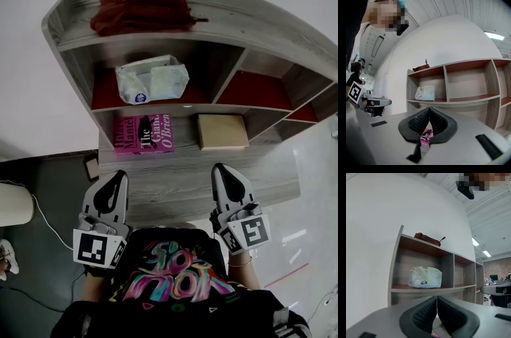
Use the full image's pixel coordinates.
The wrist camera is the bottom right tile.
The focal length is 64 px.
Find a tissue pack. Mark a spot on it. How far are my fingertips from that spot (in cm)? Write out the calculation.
Where the fingertips would meet: pixel (441, 294), depth ~ 11.0 cm
Tissue pack: pixel (424, 278), depth ~ 28.1 cm
Forward = object depth - fingertip depth = 28.1 - 11.0 = 17.1 cm
Right of the fingertips ~ -6.1 cm
Down from the fingertips ~ 0.5 cm
Distance = sqrt(forward**2 + right**2 + down**2) = sqrt(17.1**2 + (-6.1)**2 + 0.5**2) = 18.2 cm
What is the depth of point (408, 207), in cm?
39.2
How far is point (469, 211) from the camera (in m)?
1.392
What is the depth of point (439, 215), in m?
0.574
